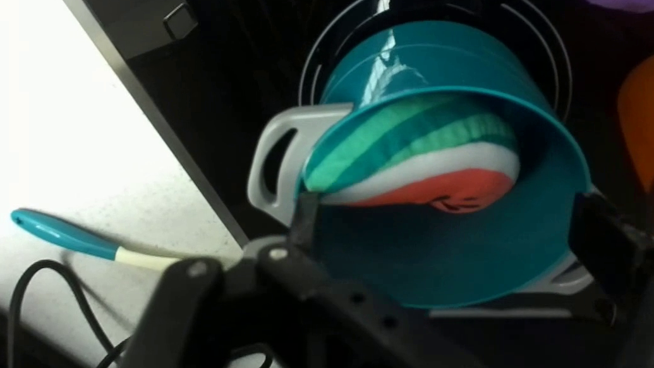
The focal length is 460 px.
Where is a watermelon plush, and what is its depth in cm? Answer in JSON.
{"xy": [424, 152], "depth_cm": 16.0}
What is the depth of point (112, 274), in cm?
35.1
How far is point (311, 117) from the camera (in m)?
0.159
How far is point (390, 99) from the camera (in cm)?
15.1
